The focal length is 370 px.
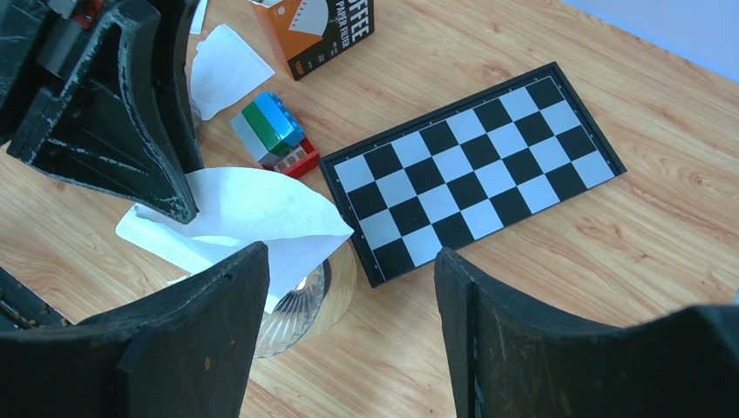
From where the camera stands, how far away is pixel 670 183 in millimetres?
454

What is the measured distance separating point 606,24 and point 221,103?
0.536 metres

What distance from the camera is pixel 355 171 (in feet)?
1.411

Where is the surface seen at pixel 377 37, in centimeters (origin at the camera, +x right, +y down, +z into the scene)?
(1.7, -23.4, 51.7)

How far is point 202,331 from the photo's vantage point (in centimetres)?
9.0

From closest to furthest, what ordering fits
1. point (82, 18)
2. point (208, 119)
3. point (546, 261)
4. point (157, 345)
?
point (157, 345) → point (82, 18) → point (546, 261) → point (208, 119)

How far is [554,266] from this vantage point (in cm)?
43.4

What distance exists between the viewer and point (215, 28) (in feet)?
1.729

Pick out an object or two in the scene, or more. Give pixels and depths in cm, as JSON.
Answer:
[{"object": "chessboard", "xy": [475, 165], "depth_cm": 42.7}]

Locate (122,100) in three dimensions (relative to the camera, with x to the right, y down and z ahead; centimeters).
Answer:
(-11.0, -4.8, 16.7)

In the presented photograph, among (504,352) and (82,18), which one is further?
(82,18)

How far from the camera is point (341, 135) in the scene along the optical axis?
483 millimetres

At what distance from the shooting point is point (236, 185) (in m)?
0.218

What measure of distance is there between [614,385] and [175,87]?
213 mm

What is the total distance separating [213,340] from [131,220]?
168 millimetres

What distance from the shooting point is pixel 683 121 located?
473 millimetres

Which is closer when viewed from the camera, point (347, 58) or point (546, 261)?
point (546, 261)

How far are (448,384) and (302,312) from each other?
0.257m
